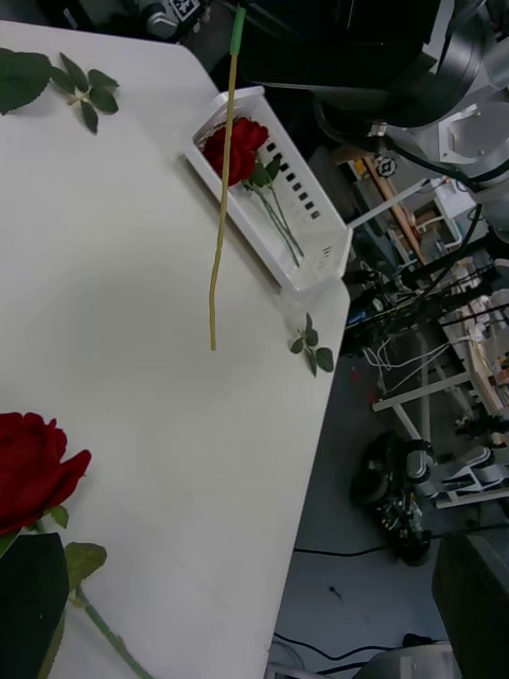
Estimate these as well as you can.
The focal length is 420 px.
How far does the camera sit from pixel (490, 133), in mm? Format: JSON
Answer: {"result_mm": 360}
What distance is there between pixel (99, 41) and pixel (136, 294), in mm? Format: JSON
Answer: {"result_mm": 463}
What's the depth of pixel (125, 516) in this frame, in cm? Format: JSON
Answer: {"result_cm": 37.5}
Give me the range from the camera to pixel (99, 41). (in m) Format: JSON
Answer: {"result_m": 0.657}
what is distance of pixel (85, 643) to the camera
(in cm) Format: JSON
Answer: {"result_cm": 30.9}
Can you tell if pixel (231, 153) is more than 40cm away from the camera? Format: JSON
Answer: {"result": true}
